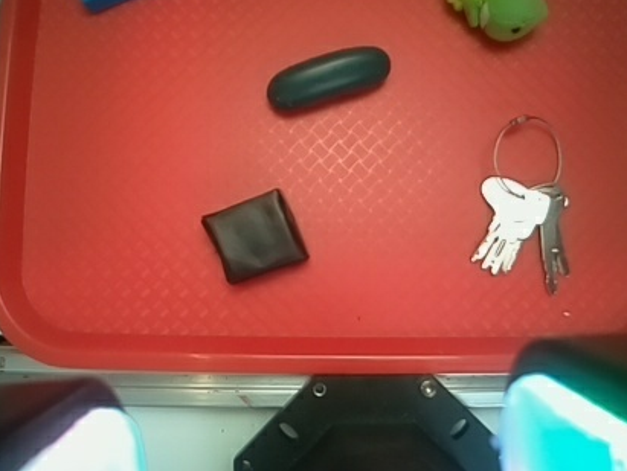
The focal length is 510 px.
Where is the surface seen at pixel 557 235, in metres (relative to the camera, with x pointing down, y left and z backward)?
(0.000, -0.146, -0.294)

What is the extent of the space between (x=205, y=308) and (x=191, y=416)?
66mm

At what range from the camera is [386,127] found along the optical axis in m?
0.30

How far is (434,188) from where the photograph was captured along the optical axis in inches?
11.79

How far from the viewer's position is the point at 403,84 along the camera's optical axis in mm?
305

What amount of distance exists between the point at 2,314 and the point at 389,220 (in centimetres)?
23.1

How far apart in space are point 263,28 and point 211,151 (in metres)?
0.08

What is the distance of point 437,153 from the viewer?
0.987ft

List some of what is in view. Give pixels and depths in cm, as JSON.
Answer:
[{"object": "tray", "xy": [324, 343], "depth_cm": 28.8}]

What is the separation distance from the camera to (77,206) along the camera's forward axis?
30.3 cm

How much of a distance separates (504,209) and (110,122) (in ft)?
0.80

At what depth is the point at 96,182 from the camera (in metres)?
0.30

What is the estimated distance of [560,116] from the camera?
0.30m

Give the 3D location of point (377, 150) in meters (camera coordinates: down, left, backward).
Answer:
(-0.051, -0.038, -0.302)

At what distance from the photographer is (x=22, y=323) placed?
0.29 m
